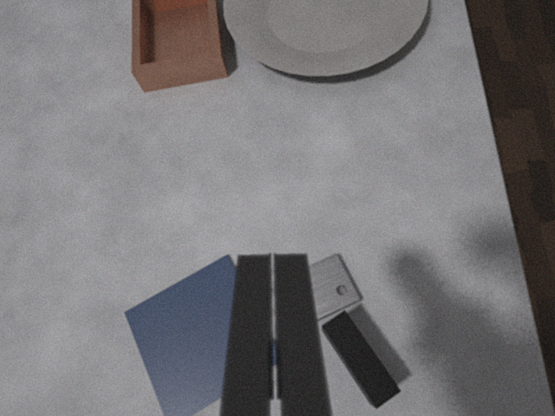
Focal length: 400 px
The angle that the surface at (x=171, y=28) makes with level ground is 0 deg.
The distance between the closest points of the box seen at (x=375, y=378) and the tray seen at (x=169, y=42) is 10.8 inches.
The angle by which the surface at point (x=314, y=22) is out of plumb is 90 deg.
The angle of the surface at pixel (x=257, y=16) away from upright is 70 deg.
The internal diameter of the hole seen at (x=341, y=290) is 0.3 inches.
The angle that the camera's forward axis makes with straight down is 23 deg.
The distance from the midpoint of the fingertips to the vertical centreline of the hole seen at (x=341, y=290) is 1.9 inches.
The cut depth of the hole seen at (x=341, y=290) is 0.3 inches.
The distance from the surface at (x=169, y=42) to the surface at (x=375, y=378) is 15.7 inches.
